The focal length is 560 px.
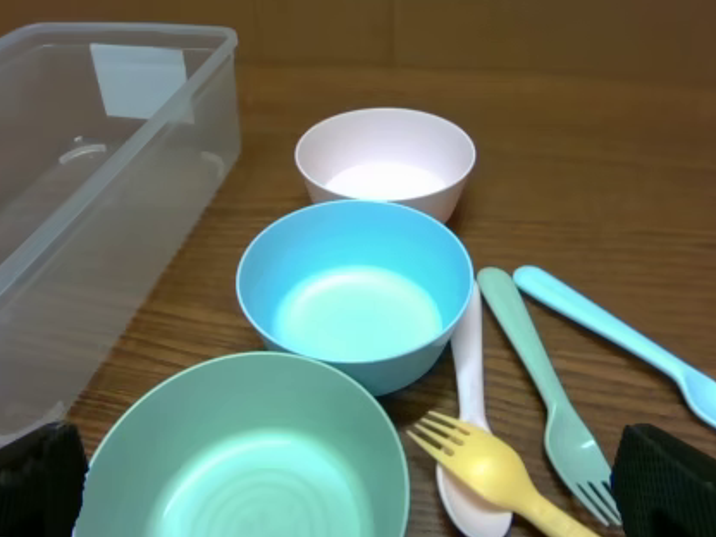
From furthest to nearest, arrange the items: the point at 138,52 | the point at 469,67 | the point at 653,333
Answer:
the point at 469,67, the point at 138,52, the point at 653,333

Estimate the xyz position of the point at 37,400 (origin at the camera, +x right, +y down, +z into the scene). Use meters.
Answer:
(-0.142, 0.058, 0.243)

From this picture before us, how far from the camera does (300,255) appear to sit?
1.071 ft

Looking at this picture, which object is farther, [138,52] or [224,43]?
[138,52]

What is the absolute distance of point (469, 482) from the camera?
233mm

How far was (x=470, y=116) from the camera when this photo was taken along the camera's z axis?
503mm

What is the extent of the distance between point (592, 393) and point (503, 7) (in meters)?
0.400

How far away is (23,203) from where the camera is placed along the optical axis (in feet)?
1.361

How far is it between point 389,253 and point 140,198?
0.473 ft

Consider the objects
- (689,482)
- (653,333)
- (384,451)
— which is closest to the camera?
(689,482)

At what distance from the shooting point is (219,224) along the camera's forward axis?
0.390 m

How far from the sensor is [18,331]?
8.51 inches

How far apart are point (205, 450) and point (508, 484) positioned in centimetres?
13.0

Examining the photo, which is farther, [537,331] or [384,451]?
[537,331]

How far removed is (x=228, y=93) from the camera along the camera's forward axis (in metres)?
0.382

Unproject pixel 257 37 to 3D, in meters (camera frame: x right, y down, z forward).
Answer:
(-0.109, -0.251, 0.594)

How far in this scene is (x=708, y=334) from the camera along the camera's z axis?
12.12 inches

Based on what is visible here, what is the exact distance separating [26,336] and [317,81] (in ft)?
1.373

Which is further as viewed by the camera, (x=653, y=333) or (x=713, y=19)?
(x=713, y=19)

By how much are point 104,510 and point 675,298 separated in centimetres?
31.2

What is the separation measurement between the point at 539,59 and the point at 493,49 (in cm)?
4.7

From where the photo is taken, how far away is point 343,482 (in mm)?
243

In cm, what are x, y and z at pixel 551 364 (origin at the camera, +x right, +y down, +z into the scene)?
(9.7, 4.8, 28.4)
